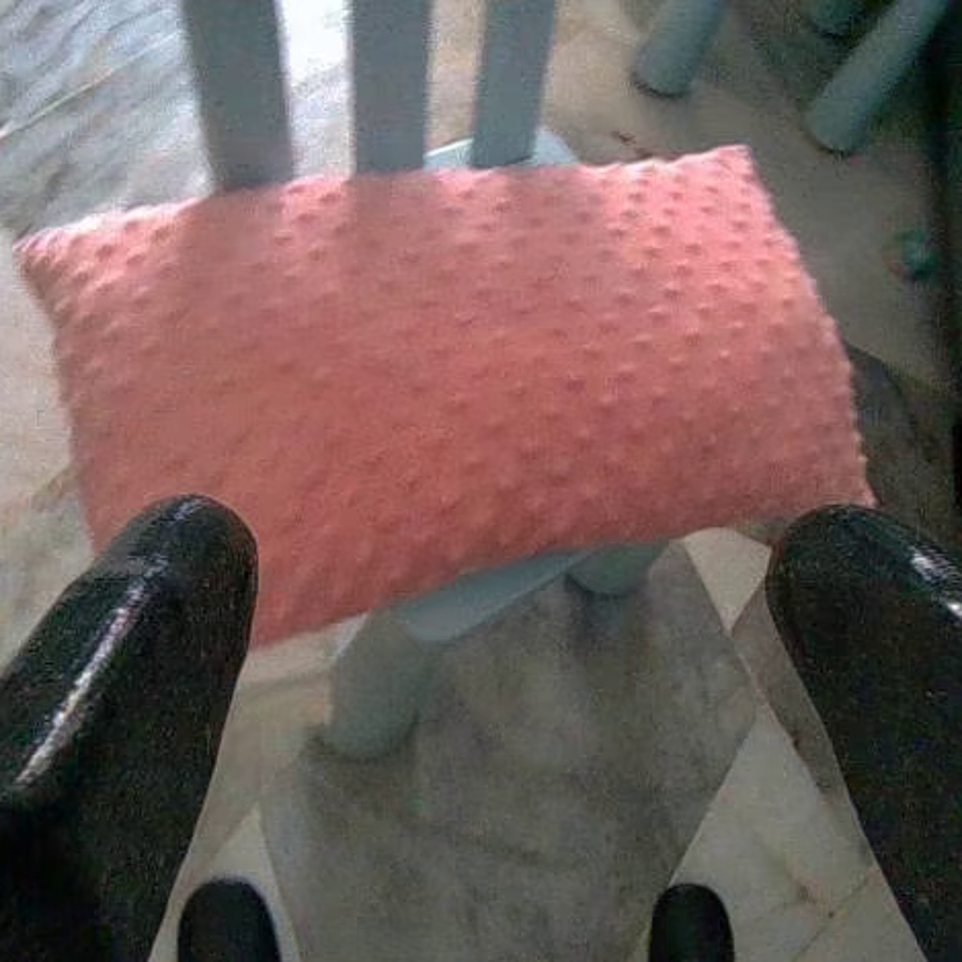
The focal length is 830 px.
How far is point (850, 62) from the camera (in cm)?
101.2
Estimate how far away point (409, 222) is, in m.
0.416
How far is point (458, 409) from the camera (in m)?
0.374
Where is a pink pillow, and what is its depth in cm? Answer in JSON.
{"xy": [435, 374], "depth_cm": 37.8}
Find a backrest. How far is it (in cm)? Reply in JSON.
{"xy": [234, 35], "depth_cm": 38.7}
